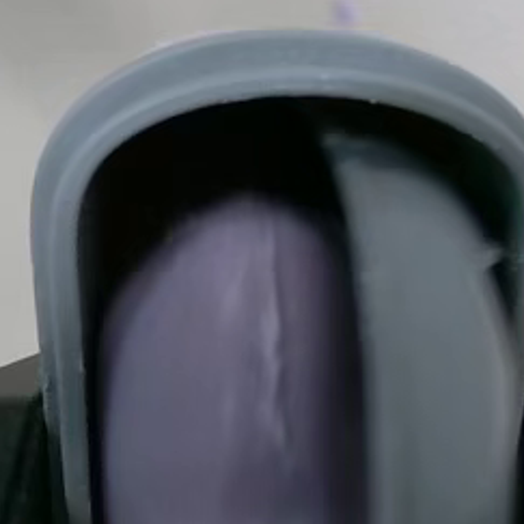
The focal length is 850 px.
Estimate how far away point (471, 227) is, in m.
0.06
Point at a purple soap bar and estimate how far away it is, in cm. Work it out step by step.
Pixel: (231, 425)
Edge pixels: (105, 471), (361, 465)
Span in pixels = sqrt((361 - 105)**2 + (471 - 465)**2) = 256 px
Actual span ~ 1.9 cm
Depth = focal length * actual span / span in pixels = 850 * 1.9 / 256 = 6.3 cm
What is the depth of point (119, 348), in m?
0.07
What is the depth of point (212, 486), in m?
0.06
